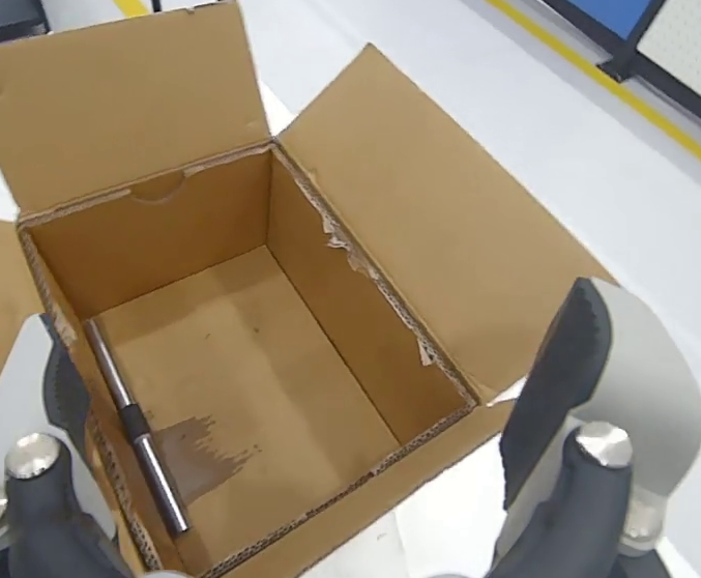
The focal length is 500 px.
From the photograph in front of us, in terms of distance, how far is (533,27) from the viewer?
7.204 feet

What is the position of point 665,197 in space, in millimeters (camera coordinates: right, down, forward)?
(1102, -304, 1751)

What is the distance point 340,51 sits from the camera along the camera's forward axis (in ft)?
5.976

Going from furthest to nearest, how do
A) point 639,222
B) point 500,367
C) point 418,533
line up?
point 639,222, point 418,533, point 500,367

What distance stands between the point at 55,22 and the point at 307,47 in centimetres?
91.9

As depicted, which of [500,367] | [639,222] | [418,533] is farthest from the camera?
[639,222]

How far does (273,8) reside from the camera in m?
1.900

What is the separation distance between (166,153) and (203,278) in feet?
0.514

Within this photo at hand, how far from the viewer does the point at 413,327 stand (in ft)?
1.268

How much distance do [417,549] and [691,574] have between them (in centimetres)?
26.1

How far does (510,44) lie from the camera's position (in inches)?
82.03

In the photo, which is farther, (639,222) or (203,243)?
(639,222)

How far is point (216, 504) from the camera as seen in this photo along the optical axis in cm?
42.7

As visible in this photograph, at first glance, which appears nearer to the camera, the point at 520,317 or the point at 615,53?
the point at 520,317

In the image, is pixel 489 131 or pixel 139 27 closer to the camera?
pixel 139 27

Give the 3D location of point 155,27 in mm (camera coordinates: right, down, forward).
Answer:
(-166, -217, 403)

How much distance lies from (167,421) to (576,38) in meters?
2.448

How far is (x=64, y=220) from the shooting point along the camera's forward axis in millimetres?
394

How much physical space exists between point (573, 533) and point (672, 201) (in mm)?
2033

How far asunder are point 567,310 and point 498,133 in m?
1.803

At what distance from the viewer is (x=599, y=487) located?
71mm

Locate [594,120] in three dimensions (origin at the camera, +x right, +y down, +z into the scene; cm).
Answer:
(93.8, -62.7, 190.6)

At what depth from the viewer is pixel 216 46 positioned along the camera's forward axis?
0.431m
